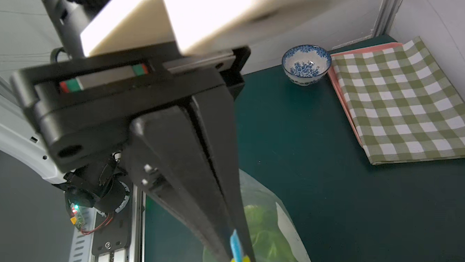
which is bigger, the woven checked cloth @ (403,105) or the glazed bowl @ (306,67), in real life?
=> The woven checked cloth.
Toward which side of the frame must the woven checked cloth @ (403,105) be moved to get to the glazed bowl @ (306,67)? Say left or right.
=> Left.
